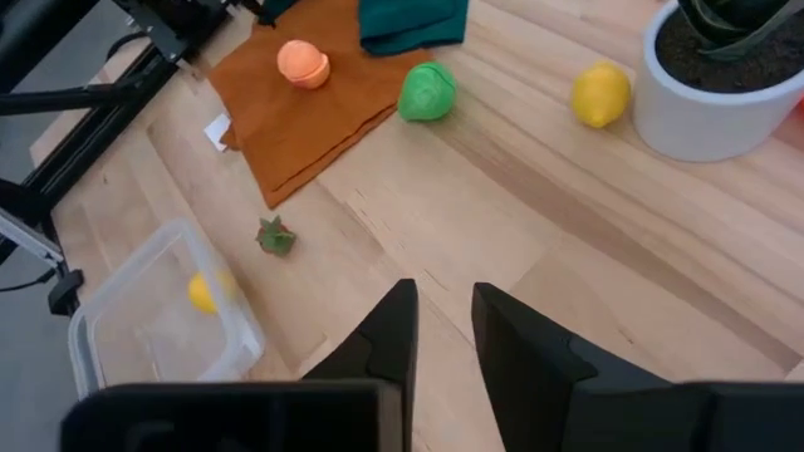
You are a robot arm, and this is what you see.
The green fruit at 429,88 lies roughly 294 millimeters from the fingertips.
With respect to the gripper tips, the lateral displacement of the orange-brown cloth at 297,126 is 126 millimeters to the left.
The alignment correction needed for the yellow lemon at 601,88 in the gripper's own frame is 142 millimeters to the right and 49 millimeters up.
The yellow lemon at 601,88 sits 305 millimeters from the camera.
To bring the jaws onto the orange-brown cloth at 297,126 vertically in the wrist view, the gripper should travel 4 millimeters up.
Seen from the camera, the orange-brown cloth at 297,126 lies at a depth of 463 millimeters.
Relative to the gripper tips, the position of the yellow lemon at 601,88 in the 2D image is higher.
